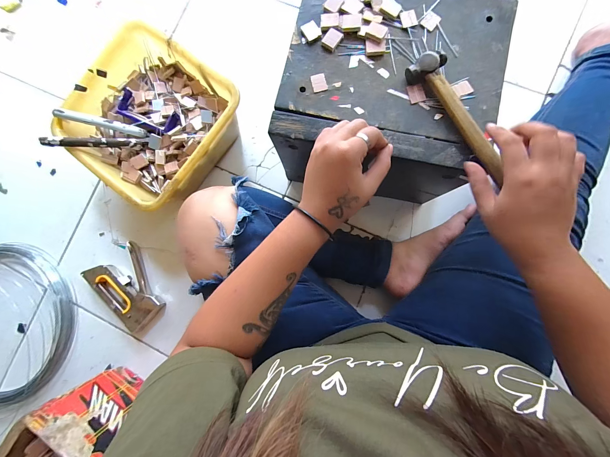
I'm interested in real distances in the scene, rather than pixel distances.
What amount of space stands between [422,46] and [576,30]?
0.48m

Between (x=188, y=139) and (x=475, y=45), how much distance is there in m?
0.46

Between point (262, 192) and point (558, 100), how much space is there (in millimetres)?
552

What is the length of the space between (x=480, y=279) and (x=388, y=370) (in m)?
0.25

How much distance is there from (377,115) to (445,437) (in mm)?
323

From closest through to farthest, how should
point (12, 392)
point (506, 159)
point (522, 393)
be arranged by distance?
point (522, 393) < point (506, 159) < point (12, 392)

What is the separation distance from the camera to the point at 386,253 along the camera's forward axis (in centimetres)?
45.6

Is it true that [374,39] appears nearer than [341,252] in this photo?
Yes

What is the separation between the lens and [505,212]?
0.26 meters

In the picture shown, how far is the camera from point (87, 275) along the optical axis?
1.790 feet

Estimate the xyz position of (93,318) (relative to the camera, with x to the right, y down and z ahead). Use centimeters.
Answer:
(-45.5, 19.5, 55.3)

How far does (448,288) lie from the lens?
0.38 m

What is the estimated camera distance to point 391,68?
33.5 centimetres

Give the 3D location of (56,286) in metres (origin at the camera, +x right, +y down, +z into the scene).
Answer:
(-0.546, 0.129, 0.565)

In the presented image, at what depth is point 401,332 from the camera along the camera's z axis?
1.046ft

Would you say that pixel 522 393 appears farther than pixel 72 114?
No

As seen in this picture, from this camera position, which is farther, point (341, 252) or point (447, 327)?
point (341, 252)

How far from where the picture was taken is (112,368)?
20.95 inches

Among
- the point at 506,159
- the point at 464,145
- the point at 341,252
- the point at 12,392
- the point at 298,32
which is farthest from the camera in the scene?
the point at 12,392

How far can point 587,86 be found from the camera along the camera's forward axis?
0.45 m

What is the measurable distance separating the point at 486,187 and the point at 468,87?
146 millimetres

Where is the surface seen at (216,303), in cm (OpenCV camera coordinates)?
(-9.4, 8.0, 27.2)

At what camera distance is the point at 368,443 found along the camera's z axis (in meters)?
0.15
